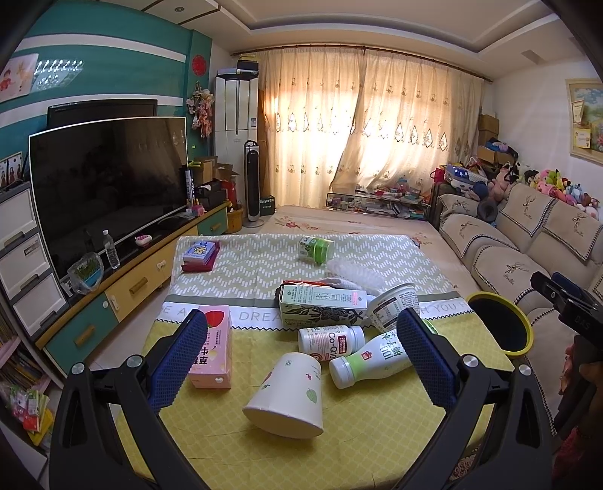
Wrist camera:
(1) Determine whether the spot at (467, 299) is positioned at a distance of less than 200 mm from the camera. (Y/N)
Solution: N
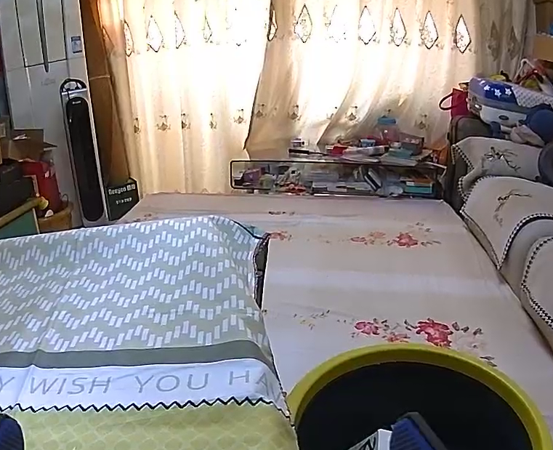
(2) Determine whether the spot at (142, 66) is positioned at a distance of less than 6400 mm from the camera. (Y/N)
Solution: Y
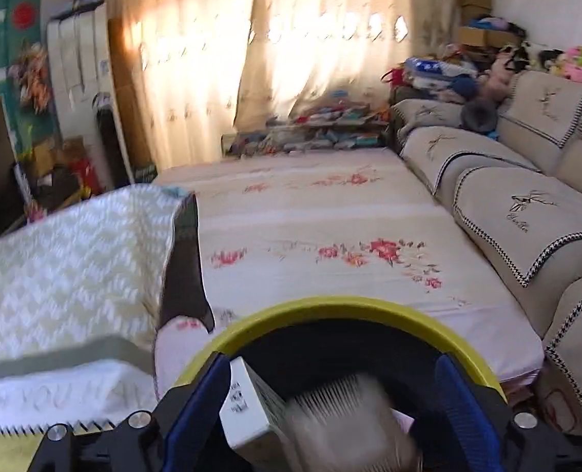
(3) Determine whether the spot at (147, 47) is positioned at a distance of less than 900 mm from the camera. (Y/N)
Solution: N
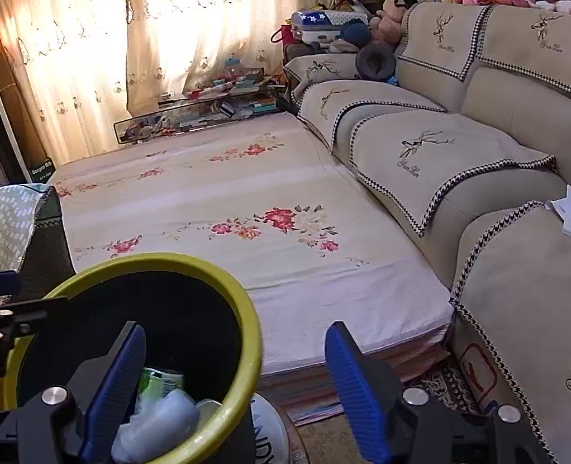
(4) Determine whether the spot at (248, 344) is positioned at a distance of less than 120 mm from the camera. (Y/N)
Solution: N
